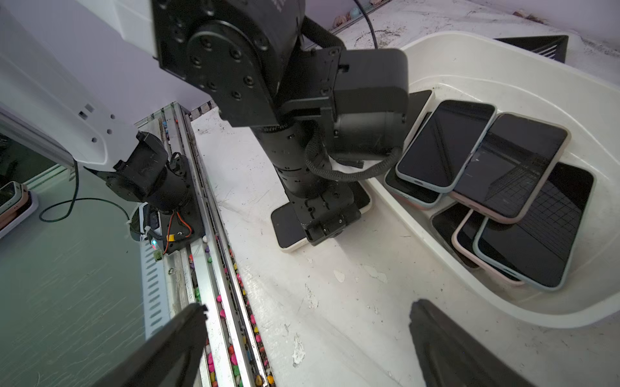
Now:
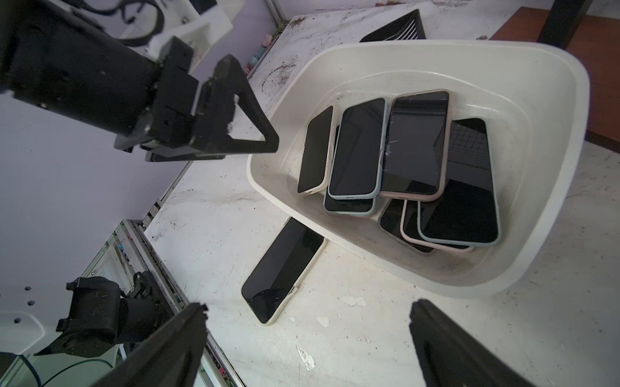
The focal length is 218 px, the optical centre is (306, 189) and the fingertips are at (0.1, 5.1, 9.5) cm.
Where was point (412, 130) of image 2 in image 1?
[511, 151]
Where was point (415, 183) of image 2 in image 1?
[493, 199]
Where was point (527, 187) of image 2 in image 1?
[606, 259]
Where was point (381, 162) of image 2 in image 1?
[466, 165]
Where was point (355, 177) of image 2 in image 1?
[430, 167]
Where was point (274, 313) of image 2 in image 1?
[296, 247]
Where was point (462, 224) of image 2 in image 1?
[525, 258]
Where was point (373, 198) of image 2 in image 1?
[440, 193]
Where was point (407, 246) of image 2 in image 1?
[452, 253]
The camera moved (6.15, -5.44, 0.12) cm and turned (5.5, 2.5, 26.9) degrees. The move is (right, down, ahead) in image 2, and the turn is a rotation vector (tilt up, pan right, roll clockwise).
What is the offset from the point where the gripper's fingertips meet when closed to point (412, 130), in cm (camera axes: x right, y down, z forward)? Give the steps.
Same point in image 1: (511, 151)
Lens distortion: small
Without the rotation = (511, 151) rotated by (-5.5, -2.5, -26.9) degrees = (457, 92)
Parallax in x = 457 - 412 = 45 px
Pixels from centre = 457 - 306 = 151 px
Depth = (focal length * move right - pixels from centre * move ahead) / parallax = (218 * 6.15 - 151 * 0.12) / 45 = (1340.7 - 18.12) / 45 = 1322.58 / 45 = 29.4 cm
Right of the camera: about 14.3 cm
Down from the camera: about -7.3 cm
From the fingertips = (right, down, depth) - fingertips = (14.3, -7.3, 29.4) - (0.1, 5.1, 9.5) = (14.2, -12.4, 19.9) cm
Between the fingers? no
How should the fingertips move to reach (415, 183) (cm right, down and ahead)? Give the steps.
Same point in image 1: (493, 199)
Lens distortion: small
Without the rotation = (493, 199) rotated by (-5.5, -2.5, -26.9) degrees = (466, 138)
Parallax in x = 466 - 415 = 51 px
Pixels from centre = 466 - 306 = 160 px
Depth = (focal length * move right - pixels from centre * move ahead) / parallax = (218 * 6.15 - 160 * 0.12) / 51 = (1340.7 - 19.2) / 51 = 1321.5 / 51 = 25.9 cm
Right of the camera = (x - centre x) * depth / focal length = (415 - 306) * 25.9 / 218 = 12.9 cm
Down from the camera = (y - centre y) * depth / focal length = (183 - 189) * 25.9 / 218 = -0.7 cm
From the fingertips = (right, down, depth) - fingertips = (12.9, -0.7, 25.9) - (0.1, 5.1, 9.5) = (12.8, -5.8, 16.4) cm
Between the fingers? no
